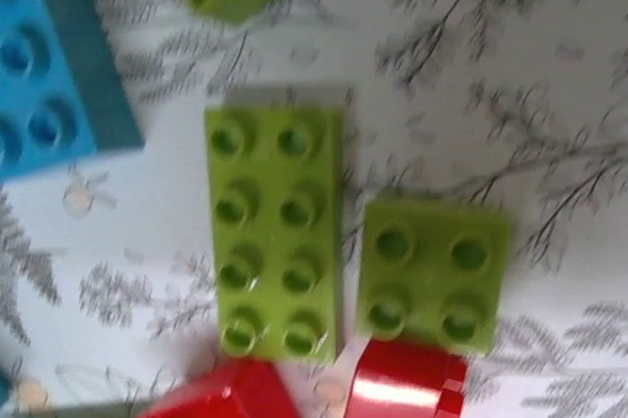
Vertical direction of the lime green lego located at (274, 157) from the blue lego located at (18, 58) in the frame: down
The lime green lego located at (274, 157), when compared with the blue lego located at (18, 58) in the photo, sits on the right.
